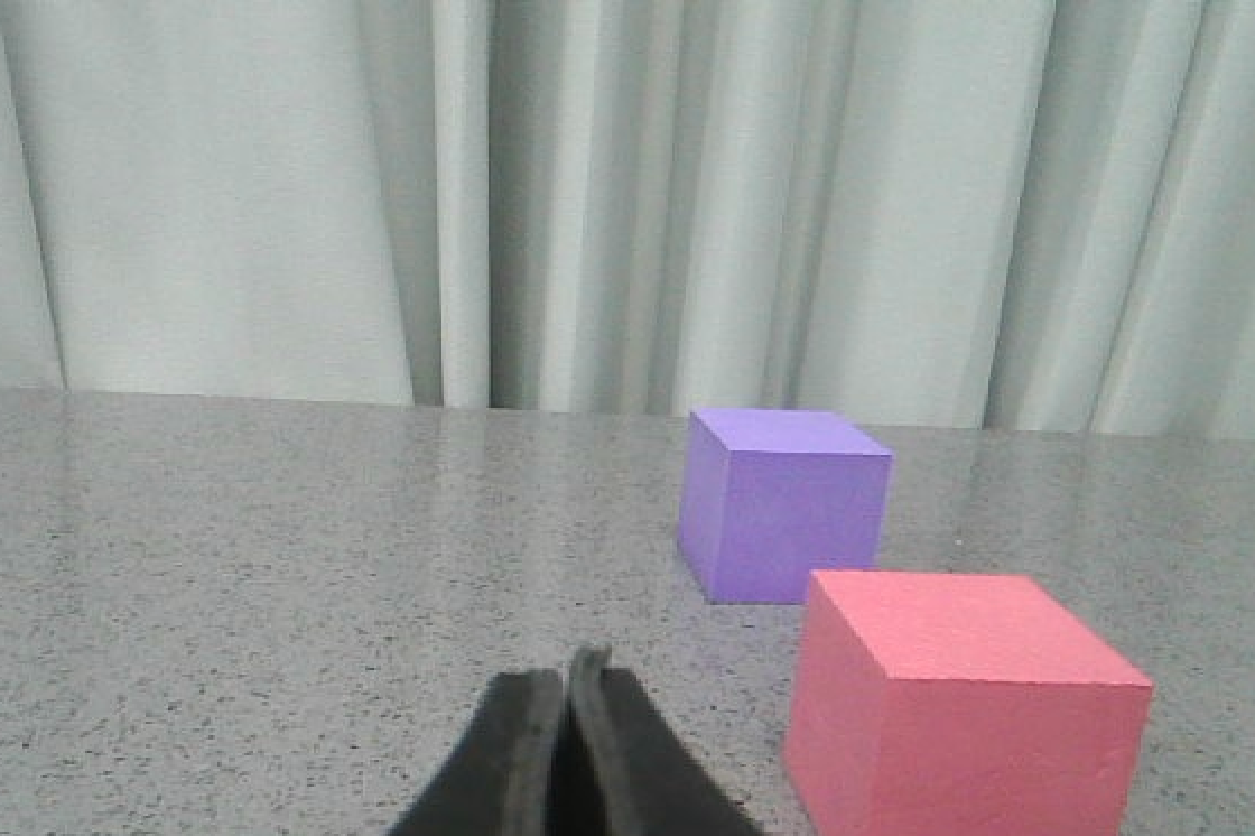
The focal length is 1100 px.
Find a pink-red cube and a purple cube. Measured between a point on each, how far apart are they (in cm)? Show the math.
Pink-red cube: pixel (964, 738), depth ~ 23.9 cm
Purple cube: pixel (785, 487), depth ~ 39.1 cm
Offset in the image plane ~ 5.5 cm
Depth offset = 39.1 - 23.9 = 15.2 cm
Total distance = sqrt(offset in the image plane**2 + depth offset**2) = sqrt(5.5**2 + 15.2**2) = 16.2 cm
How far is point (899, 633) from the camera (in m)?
0.256
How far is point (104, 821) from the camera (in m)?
0.262
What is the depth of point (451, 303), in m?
0.622
